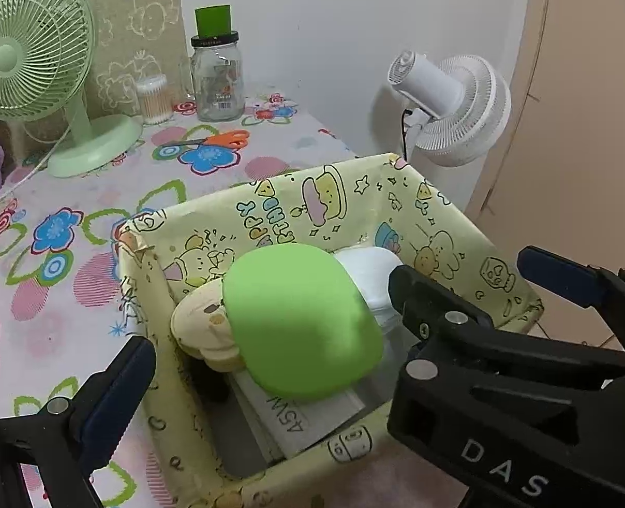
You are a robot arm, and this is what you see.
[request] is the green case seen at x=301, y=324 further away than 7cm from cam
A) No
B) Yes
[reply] B
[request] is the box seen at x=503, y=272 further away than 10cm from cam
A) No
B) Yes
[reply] B
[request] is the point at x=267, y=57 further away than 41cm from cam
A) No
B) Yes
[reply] B
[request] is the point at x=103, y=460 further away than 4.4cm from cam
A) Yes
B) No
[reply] A
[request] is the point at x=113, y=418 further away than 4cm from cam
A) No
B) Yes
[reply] B
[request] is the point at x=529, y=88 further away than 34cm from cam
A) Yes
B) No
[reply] A
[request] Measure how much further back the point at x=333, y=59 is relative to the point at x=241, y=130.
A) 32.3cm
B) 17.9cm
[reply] B
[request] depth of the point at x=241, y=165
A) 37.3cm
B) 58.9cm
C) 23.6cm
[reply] A
